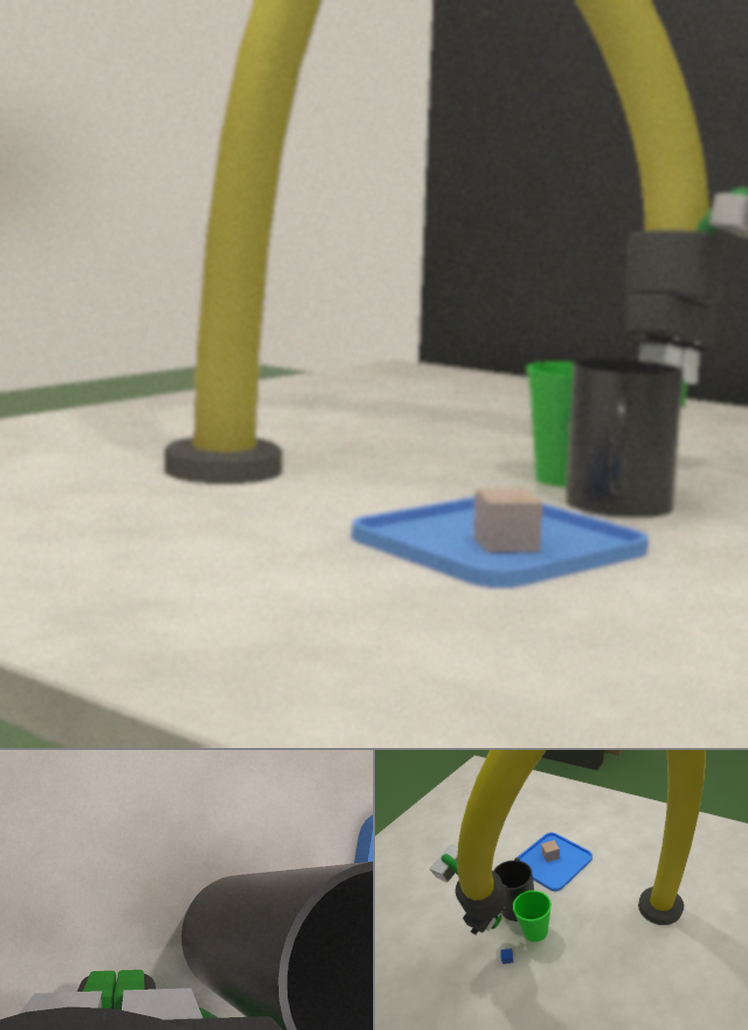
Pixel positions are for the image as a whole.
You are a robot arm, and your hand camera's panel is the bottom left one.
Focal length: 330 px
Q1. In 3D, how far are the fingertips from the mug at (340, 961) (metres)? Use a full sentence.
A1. From the fingertips, the distance to the mug at (340, 961) comes to 0.120 m.

